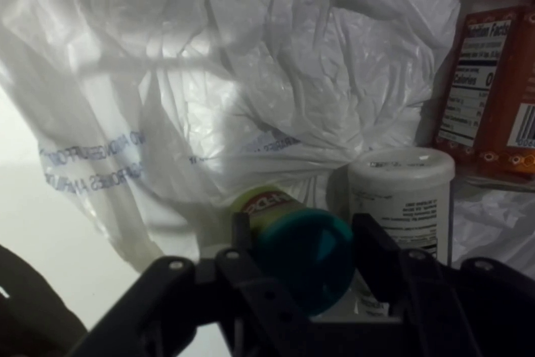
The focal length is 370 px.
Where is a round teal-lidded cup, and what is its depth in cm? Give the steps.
Position in the image: (304, 255)
Opposite edges: (248, 191), (347, 289)
Size in pixels = √((347 - 248)² + (289 - 191)²) = 139 px
True size ≈ 6.5 cm
Depth = focal length × true size / size in pixels = 370 × 6.5 / 139 = 17.3 cm
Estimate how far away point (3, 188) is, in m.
0.202
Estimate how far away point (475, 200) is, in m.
0.194
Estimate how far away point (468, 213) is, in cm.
19.8
